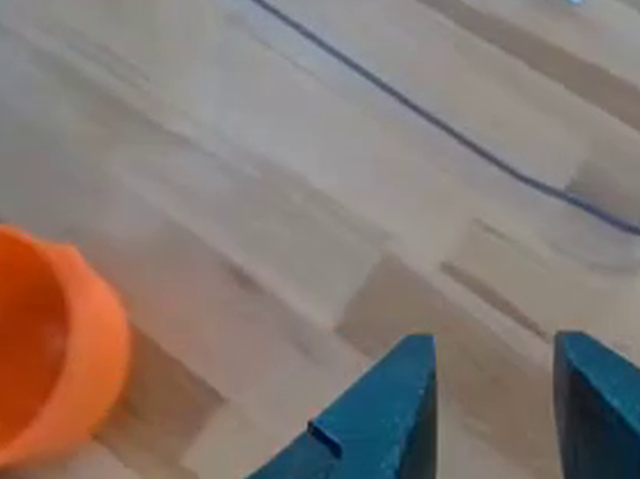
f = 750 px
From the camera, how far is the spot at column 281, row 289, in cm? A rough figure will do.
30 centimeters
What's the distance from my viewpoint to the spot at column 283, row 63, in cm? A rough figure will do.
33 centimeters
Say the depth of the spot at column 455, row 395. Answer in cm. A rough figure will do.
28 centimeters
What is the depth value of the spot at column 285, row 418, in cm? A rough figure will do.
29 centimeters
